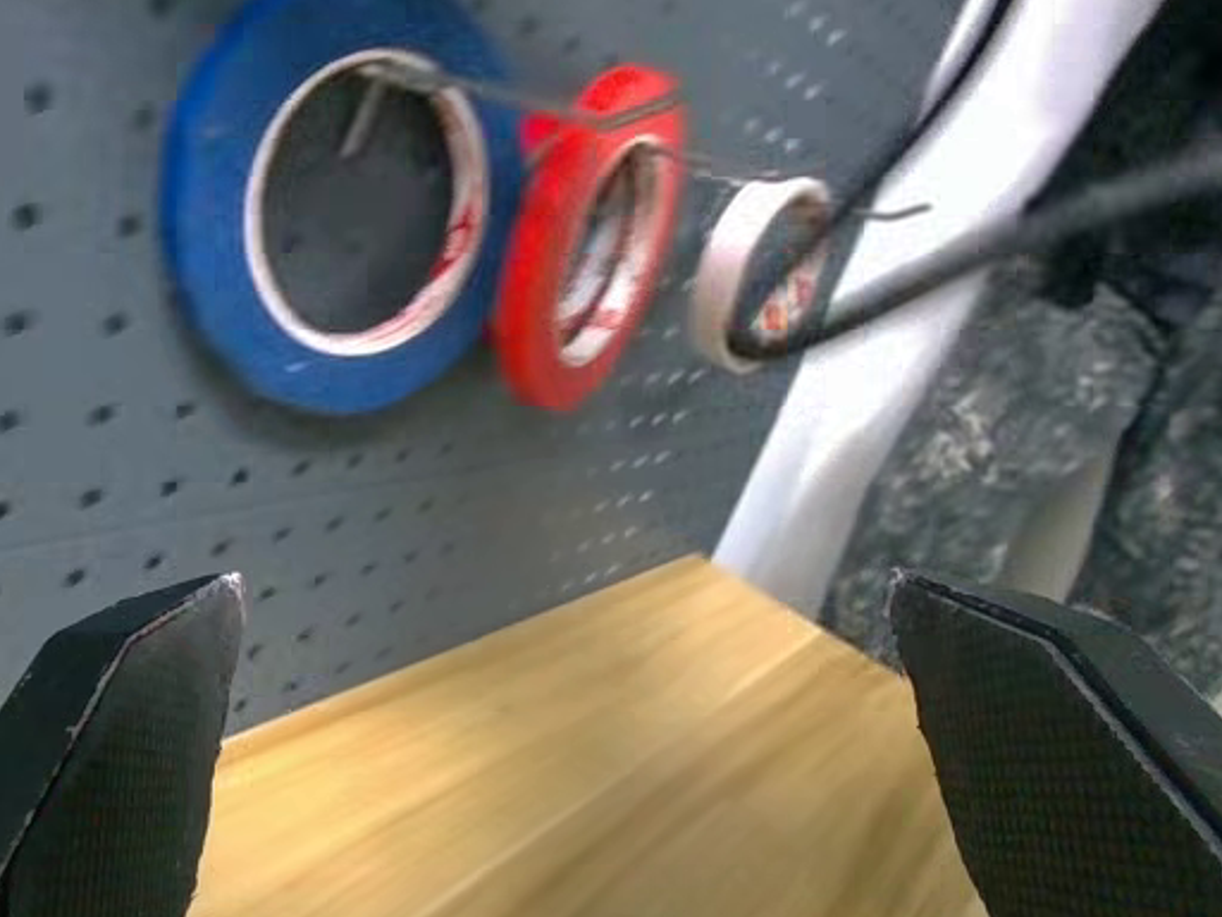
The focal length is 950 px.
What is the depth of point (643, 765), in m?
0.420
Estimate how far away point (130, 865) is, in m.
0.073
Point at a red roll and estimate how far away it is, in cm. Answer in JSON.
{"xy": [547, 354], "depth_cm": 32.2}
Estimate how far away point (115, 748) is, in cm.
7.2
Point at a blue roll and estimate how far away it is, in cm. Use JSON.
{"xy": [325, 17], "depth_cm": 22.1}
